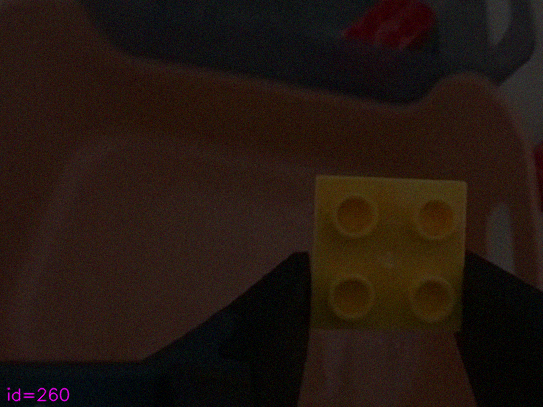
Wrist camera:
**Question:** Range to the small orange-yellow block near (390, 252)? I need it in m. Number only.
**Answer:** 0.090

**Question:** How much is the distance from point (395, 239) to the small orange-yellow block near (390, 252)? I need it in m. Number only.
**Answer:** 0.003

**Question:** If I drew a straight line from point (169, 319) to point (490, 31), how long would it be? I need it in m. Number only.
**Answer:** 0.198

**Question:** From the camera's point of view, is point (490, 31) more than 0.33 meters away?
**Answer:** no

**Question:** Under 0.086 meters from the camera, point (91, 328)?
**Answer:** no

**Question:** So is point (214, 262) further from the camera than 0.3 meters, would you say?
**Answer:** no

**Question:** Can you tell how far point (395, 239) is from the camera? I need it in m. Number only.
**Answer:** 0.090

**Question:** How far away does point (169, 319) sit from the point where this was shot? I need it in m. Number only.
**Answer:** 0.199

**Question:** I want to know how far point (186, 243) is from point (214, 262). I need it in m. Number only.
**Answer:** 0.016

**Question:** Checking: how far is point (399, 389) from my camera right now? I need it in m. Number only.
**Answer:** 0.189

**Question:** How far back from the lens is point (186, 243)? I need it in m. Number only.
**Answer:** 0.213

